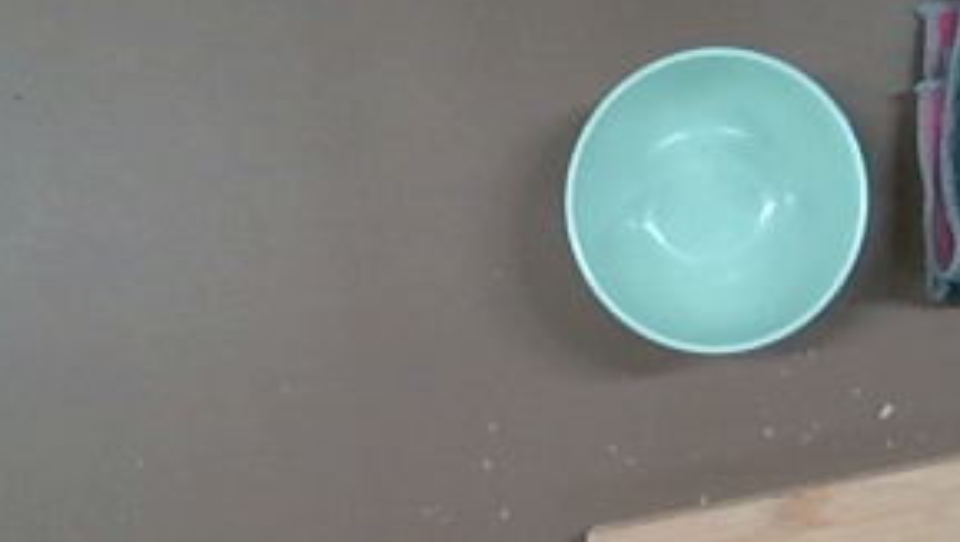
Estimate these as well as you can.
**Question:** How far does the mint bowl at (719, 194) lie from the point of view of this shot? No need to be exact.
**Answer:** Approximately 55 centimetres

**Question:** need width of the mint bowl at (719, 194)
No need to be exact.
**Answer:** Approximately 12 centimetres

